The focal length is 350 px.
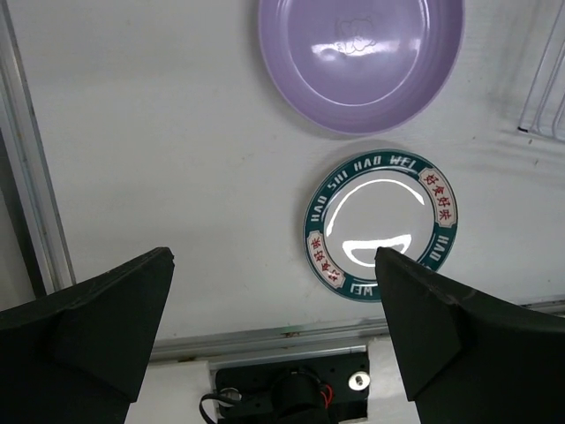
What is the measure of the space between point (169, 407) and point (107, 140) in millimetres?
333

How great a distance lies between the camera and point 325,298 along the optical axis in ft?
1.383

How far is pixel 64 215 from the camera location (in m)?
0.363

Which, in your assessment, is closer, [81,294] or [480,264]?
[81,294]

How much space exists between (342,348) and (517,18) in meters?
0.420

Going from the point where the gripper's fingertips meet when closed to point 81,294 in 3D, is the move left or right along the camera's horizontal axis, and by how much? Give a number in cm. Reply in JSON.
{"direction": "left", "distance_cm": 4.9}

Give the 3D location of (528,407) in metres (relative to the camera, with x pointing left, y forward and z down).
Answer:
(-0.044, 0.061, 0.034)

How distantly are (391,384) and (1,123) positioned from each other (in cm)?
54.9

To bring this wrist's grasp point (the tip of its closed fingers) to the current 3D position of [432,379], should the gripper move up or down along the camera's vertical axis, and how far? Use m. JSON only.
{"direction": "down", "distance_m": 0.028}

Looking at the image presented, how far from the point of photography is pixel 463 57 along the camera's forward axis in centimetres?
36.0

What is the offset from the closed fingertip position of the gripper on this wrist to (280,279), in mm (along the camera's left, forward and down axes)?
(0, 259, 58)

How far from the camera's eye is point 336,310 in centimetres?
42.8

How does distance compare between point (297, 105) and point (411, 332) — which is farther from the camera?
point (297, 105)

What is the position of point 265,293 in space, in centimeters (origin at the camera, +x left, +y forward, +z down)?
(2.4, 41.1, 9.1)

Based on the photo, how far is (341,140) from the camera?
371 millimetres

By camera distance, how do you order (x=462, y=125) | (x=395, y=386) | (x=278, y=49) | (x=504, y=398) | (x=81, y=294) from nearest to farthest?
(x=504, y=398), (x=81, y=294), (x=278, y=49), (x=462, y=125), (x=395, y=386)

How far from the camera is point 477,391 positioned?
0.238ft

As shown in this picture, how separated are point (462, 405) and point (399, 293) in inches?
1.74

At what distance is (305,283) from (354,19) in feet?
0.939

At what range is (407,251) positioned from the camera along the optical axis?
409 millimetres

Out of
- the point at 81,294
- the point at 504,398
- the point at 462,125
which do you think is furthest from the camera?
the point at 462,125

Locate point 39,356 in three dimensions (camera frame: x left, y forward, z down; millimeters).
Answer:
(51, 71, 29)

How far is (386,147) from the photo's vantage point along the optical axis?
379 millimetres

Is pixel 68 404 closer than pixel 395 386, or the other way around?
pixel 68 404

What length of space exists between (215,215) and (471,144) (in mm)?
298

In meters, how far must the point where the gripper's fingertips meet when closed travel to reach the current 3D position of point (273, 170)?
0.232

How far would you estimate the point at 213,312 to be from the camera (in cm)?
41.0
